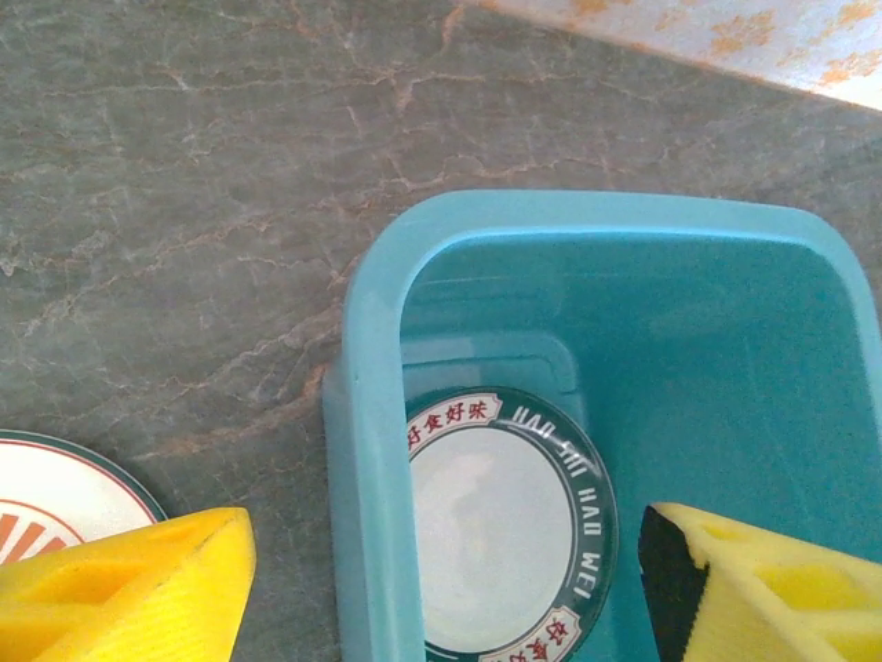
Question: left or right: which way does the plastic bin at pixel column 703, row 331 go to reach the plate at pixel column 513, row 490?
(A) right (B) left
Answer: B

Question: To get to the plastic bin at pixel column 703, row 331, what vertical direction in the photo does the plate at pixel column 513, row 490 need to move in?
(A) up (B) down
Answer: A

